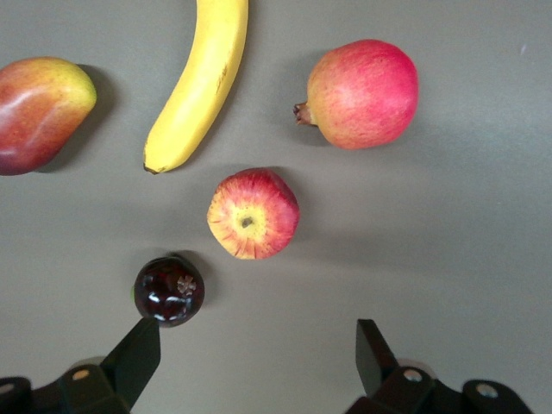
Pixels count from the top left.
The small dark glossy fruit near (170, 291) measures six centimetres across.
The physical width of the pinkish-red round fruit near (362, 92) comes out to eight centimetres.
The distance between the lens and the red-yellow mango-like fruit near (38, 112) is twenty-five centimetres.
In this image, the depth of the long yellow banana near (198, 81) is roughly twenty-four centimetres.
